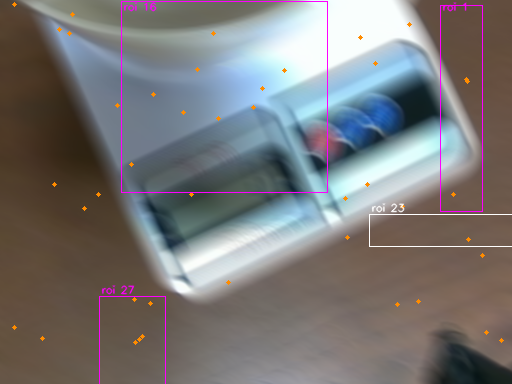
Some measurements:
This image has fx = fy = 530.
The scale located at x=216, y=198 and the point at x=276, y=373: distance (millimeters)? Approximately 85 millimetres.
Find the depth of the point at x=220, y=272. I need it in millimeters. Approximately 229 millimetres.
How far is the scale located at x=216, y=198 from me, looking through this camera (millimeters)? Approximately 230 millimetres.
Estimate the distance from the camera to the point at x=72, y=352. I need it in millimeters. Approximately 235 millimetres.
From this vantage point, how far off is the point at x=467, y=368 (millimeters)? Approximately 95 millimetres.
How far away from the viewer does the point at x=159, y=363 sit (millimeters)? Approximately 238 millimetres.
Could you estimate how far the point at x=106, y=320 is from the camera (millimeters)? Approximately 238 millimetres.
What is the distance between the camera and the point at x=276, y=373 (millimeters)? Approximately 242 millimetres.
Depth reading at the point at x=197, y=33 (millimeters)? Approximately 151 millimetres.
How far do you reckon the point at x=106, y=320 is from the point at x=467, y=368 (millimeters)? Approximately 180 millimetres.
